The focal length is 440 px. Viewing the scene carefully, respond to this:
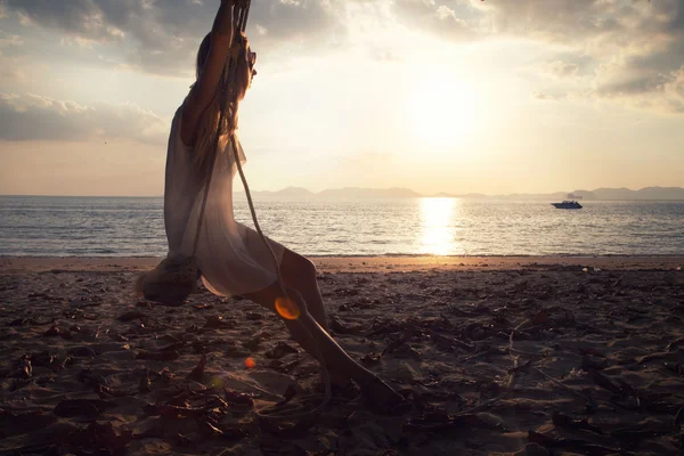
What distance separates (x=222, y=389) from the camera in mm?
3668

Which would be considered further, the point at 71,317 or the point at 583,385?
the point at 71,317

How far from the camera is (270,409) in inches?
130

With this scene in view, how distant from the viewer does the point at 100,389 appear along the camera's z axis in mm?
3512

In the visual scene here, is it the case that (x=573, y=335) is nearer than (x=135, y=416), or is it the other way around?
(x=135, y=416)

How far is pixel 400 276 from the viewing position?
1148 centimetres

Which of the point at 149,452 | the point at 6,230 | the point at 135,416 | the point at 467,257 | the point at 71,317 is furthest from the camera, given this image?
the point at 6,230

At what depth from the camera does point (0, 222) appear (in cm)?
4606

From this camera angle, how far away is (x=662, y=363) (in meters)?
4.21

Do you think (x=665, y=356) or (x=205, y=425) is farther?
(x=665, y=356)

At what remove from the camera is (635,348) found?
4.68 m

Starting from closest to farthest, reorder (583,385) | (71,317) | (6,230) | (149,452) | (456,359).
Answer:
(149,452) < (583,385) < (456,359) < (71,317) < (6,230)

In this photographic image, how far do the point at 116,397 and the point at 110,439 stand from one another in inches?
32.0

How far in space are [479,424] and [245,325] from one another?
3.60 metres

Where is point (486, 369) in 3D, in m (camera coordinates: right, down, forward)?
(1.35, 1.32, 4.13)

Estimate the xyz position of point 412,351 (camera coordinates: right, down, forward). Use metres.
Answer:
(0.73, 1.29, 4.61)

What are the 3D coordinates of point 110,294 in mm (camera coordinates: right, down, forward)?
(-4393, 1263, 8375)

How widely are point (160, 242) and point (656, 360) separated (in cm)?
3016

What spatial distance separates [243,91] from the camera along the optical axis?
3209 mm

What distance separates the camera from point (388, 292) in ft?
28.3

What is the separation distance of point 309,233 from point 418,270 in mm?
27493

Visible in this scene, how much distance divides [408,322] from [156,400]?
3.19 metres

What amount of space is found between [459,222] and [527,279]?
5885 centimetres
